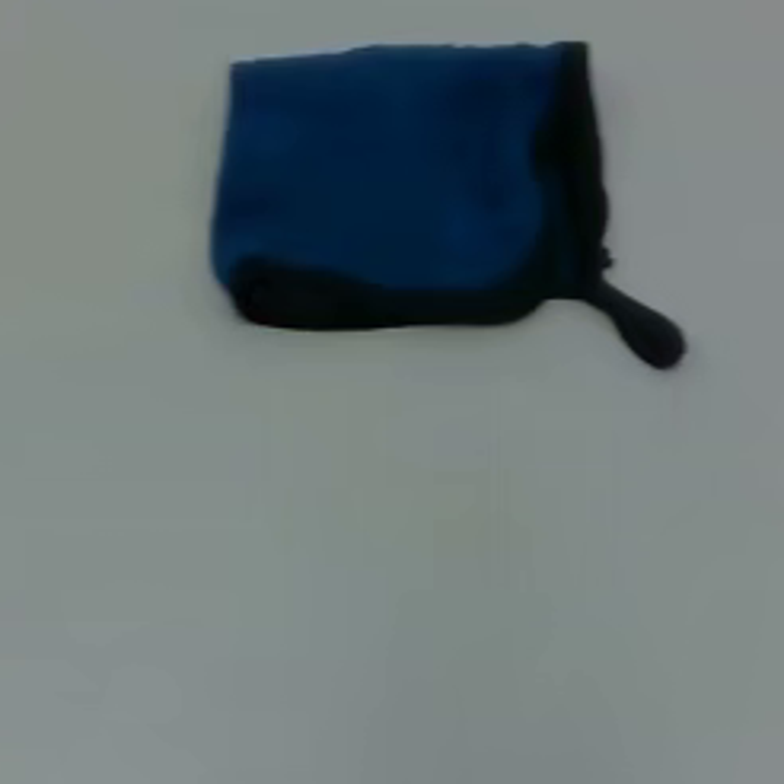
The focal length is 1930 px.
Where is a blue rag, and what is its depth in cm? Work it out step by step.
Location: (403, 186)
Edge pixels: (223, 164), (607, 205)
Span in pixels = √((607 − 223)² + (205 − 164)²) = 386 px
Actual span ≈ 12.4 cm
Distance from the camera = focal length × actual span ÷ span in pixels = 1930 × 12.4 ÷ 386 = 62.0 cm
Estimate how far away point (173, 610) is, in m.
0.546
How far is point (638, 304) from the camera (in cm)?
60.8
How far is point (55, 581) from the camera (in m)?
0.551
